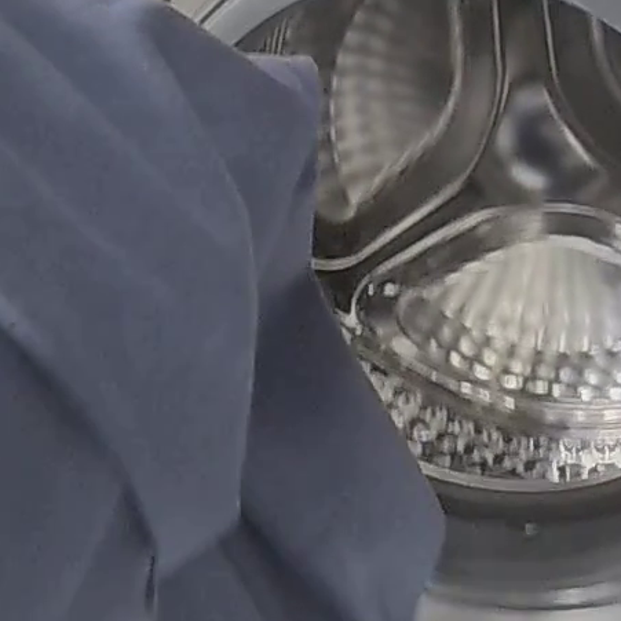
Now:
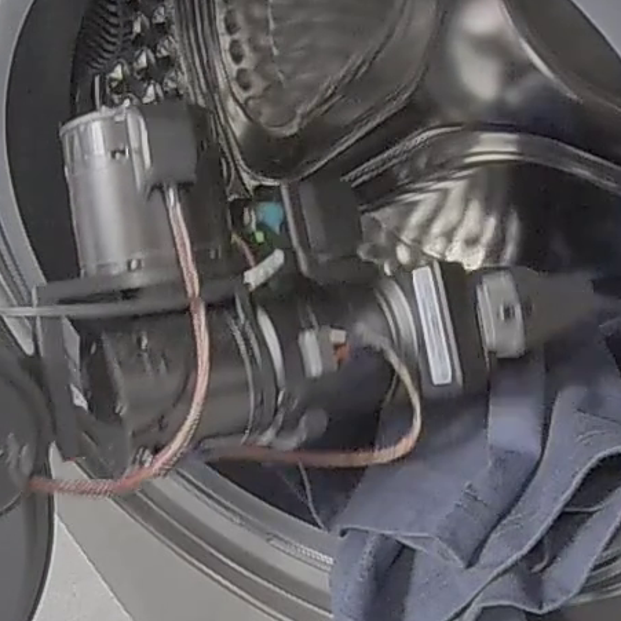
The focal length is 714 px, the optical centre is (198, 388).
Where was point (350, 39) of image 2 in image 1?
[406, 135]
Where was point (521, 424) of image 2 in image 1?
moved
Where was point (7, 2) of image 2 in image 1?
hidden
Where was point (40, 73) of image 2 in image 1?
hidden
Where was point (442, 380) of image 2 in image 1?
moved
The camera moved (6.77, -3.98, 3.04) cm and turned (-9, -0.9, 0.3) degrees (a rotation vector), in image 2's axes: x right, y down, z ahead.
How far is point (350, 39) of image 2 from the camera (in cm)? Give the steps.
Match in image 1: (406, 135)
Lens distortion: too large to triangulate
Depth by eye: about 47.1 cm
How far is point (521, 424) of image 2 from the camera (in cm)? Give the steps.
Match in image 1: it moved, so can't triangulate
Depth by eye: about 24.8 cm
